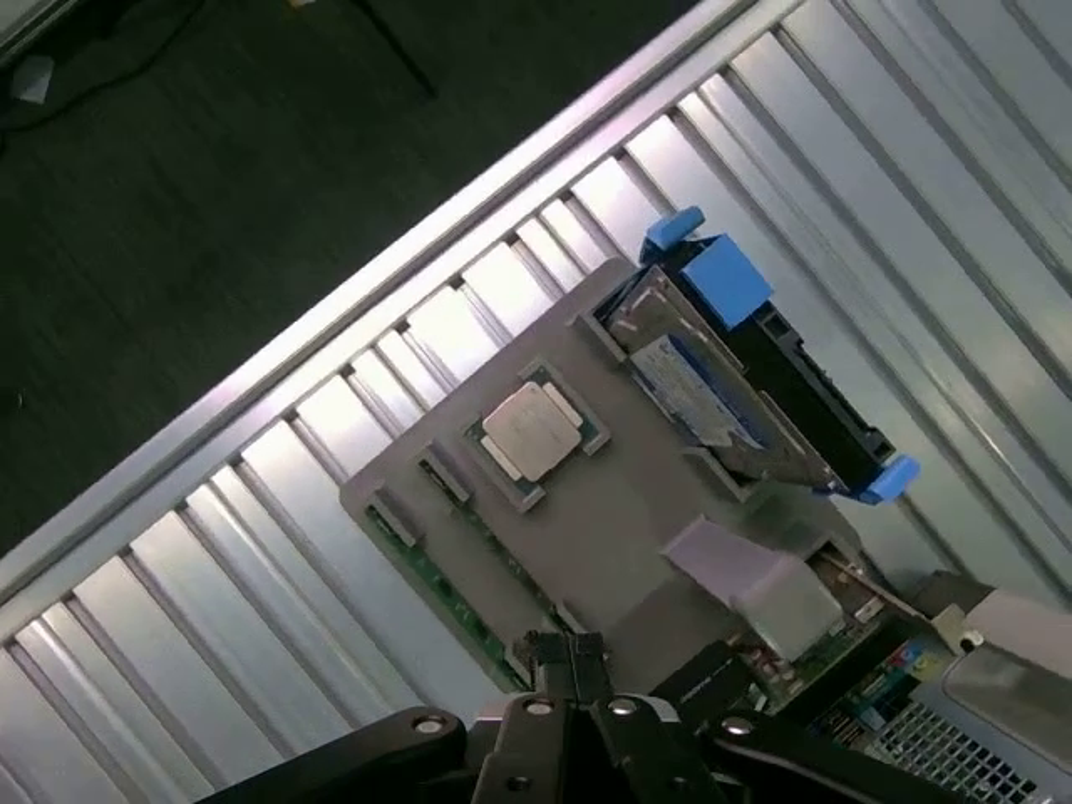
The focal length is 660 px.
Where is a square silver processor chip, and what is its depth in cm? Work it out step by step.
Pixel: (530, 434)
Edges: (496, 462), (566, 403)
Apparent span = √((566 - 496)² + (462 - 403)²) = 92 px
Real span ≈ 4.9 cm
Distance = focal length × real span / apparent span = 660 × 4.9 / 92 = 35.2 cm
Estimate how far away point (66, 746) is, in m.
0.36
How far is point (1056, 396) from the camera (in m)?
0.38
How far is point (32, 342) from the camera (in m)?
1.20
